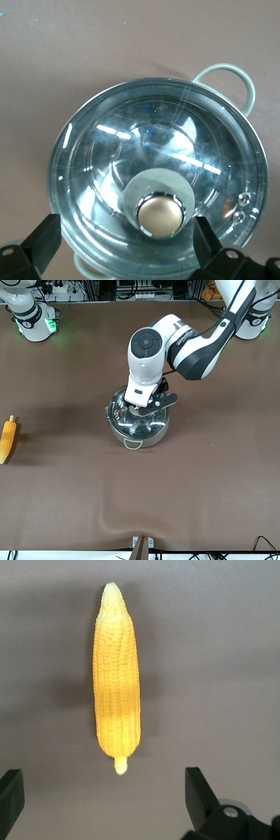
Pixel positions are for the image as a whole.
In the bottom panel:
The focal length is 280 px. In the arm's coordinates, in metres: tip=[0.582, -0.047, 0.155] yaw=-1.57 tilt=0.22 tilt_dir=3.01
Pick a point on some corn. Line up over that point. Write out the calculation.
Corn: pixel (117, 691)
Going straight down, the gripper lands at: (114, 690)
Offset right in the picture ≈ 0.003 m
Offset up in the picture ≈ -0.002 m
Picture right, in the arm's axes = (cos(yaw), sin(yaw)) = (cos(-1.57), sin(-1.57)) = (0.001, -1.000)
Picture up, in the arm's axes = (-sin(yaw), cos(yaw)) = (1.000, 0.001)
Move = offset right · picture right + offset up · picture up = 0.003 · (0.001, -1.000) + (-0.002) · (1.000, 0.001) = (-0.002, -0.003) m
Goal = tip + move = (0.582, -0.047) + (-0.002, -0.003) = (0.580, -0.050) m
Distance to move = √((-0.002)² + (-0.003)²) = 0.004 m
Lined up before the move (within 0.02 m)? 0.004 < 0.02, so yes
